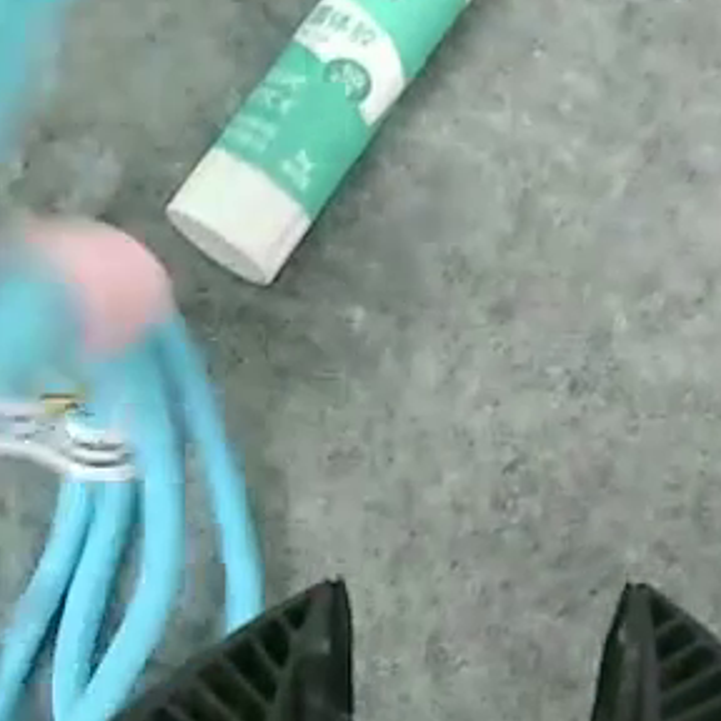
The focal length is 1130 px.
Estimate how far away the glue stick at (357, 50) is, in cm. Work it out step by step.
Physical size ≈ 1.9 cm
Opposite edges: (307, 15), (406, 86)
Apparent size = sqrt((406 - 307)^2 + (86 - 15)^2) = 122 px
Distance = focal length * physical size / apparent size = 1130 * 1.9 / 122 = 17.6 cm
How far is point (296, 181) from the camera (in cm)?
17.5
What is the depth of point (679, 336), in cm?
19.2
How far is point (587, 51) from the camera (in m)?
0.199
